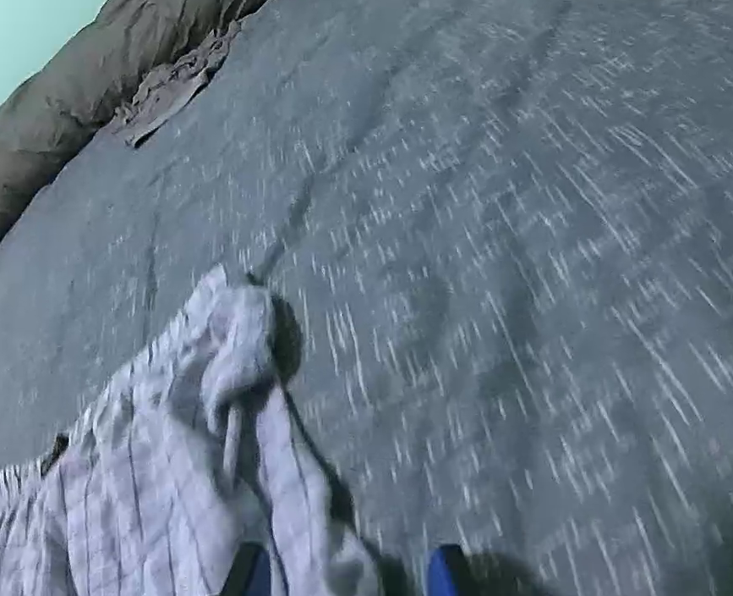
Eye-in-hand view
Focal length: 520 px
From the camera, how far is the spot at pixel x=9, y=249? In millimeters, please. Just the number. 740
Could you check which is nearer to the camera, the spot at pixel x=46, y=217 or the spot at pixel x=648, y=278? spot at pixel x=648, y=278
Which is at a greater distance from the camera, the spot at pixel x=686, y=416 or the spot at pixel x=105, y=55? spot at pixel x=105, y=55
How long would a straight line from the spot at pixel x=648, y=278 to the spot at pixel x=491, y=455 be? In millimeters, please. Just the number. 79
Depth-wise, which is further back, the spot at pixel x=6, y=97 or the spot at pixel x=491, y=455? spot at pixel x=6, y=97
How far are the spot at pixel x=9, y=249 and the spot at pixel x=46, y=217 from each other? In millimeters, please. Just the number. 132
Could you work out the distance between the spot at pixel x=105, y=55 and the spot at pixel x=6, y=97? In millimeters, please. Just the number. 423
